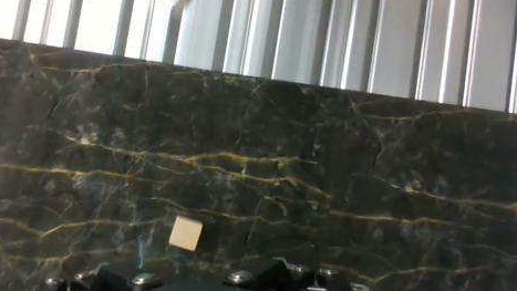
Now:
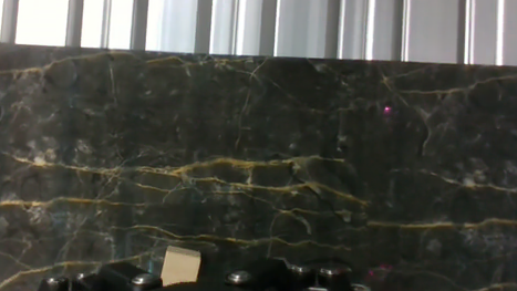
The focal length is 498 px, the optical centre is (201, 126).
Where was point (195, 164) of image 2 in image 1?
[204, 155]
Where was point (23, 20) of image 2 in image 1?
[82, 32]
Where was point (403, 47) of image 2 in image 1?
[369, 82]
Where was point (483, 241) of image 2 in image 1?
[415, 234]
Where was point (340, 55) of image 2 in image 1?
[321, 83]
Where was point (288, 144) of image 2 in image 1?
[276, 146]
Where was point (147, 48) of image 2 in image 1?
[175, 62]
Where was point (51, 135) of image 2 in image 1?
[95, 122]
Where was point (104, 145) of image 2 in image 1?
[135, 134]
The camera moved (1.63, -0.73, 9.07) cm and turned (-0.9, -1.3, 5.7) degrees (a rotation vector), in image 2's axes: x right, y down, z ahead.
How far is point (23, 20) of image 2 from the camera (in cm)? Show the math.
Same point in image 1: (82, 32)
Lens distortion: small
With the camera's turn undone = (82, 32) rotated by (0.9, 1.3, -5.7) degrees = (84, 36)
Disparity in x = 84 − 23 = 61 px
Pixels from centre = 84 − 201 = -117 px
Depth = (focal length × move right − pixels from centre × move ahead) / disparity = (498 × 1.63 − (-117) × 9.07) / 61 = (811.74 − (-1061.19)) / 61 = 1872.93 / 61 = 30.7 cm
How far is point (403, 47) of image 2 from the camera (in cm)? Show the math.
Same point in image 1: (369, 82)
Lens distortion: small
With the camera's turn undone = (369, 82) rotated by (0.9, 1.3, -5.7) degrees = (376, 57)
Disparity in x = 376 − 403 = -27 px
Pixels from centre = 376 − 201 = 175 px
Depth = (focal length × move right − pixels from centre × move ahead) / disparity = (498 × 1.63 − 175 × 9.07) / (-27) = (811.74 − 1587.25) / (-27) = -775.51 / (-27) = 28.7 cm
